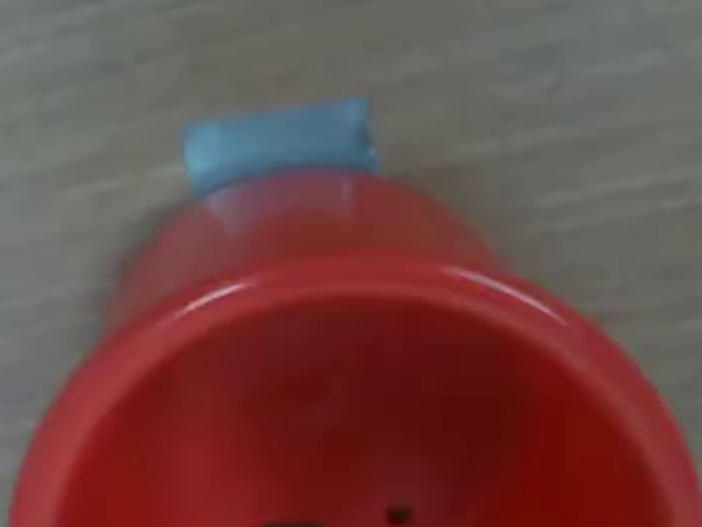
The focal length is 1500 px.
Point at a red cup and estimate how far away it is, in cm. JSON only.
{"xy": [358, 454], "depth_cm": 27.1}
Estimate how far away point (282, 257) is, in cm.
20.4
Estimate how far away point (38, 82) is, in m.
0.266
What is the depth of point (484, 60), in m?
0.264
